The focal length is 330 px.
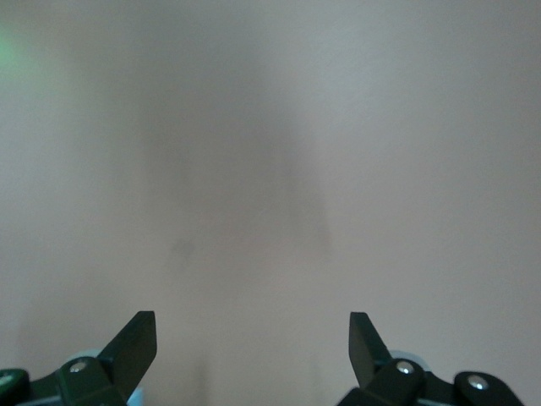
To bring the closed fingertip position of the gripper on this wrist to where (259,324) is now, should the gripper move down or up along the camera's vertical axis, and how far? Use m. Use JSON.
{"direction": "down", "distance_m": 0.041}

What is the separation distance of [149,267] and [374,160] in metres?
0.231

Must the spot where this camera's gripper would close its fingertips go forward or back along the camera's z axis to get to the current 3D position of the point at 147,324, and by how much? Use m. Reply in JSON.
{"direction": "back", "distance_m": 0.023}

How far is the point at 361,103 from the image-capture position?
0.997 ft

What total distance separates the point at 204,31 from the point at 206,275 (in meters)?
0.248

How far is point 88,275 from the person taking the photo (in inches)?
12.40

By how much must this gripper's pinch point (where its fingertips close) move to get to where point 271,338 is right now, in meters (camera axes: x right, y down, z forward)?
(0.009, 0.052, 0.119)

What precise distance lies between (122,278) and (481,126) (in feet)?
1.165

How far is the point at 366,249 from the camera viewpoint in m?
0.283

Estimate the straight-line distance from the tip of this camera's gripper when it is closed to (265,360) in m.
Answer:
0.136

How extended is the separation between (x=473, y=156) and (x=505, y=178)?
31 mm

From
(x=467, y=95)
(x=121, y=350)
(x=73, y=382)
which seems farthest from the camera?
(x=467, y=95)

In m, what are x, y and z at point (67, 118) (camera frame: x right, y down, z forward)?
(-0.219, -0.094, 0.346)

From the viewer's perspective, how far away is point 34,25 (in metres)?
0.370

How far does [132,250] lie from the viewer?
0.313 metres

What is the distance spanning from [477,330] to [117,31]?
1.483ft

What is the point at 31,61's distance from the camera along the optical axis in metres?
0.364

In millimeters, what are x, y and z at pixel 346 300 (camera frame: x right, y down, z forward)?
(62, 80, 279)

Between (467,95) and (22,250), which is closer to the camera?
(467,95)

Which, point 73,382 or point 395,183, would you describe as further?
point 395,183

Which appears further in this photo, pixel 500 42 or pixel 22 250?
pixel 22 250

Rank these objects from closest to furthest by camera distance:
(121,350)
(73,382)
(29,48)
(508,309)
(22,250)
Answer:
(73,382), (121,350), (508,309), (22,250), (29,48)

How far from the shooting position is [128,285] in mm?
308

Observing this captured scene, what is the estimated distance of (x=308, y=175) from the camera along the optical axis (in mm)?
300

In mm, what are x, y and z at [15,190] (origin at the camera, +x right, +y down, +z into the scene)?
(-270, -17, 341)

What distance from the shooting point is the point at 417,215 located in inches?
11.09

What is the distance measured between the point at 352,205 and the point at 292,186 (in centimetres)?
5.6
